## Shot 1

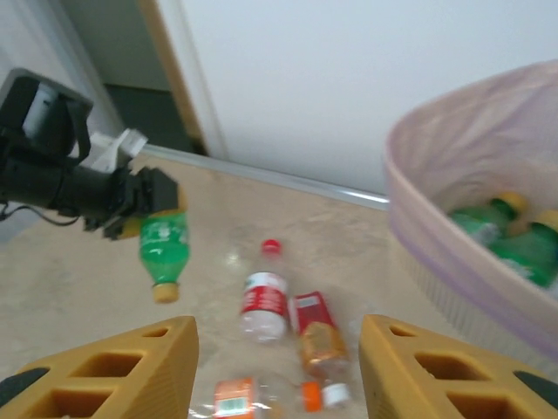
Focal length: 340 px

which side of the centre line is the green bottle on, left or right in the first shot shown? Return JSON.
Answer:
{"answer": "right"}
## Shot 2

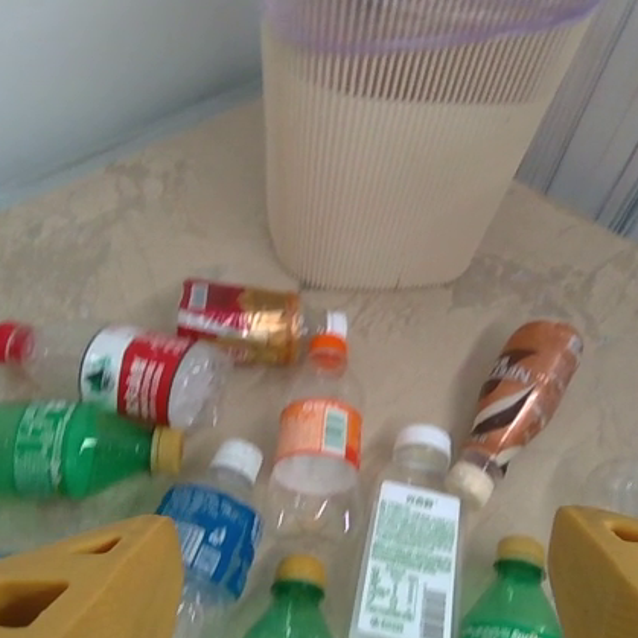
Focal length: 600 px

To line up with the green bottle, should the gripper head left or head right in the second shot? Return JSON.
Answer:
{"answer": "left"}
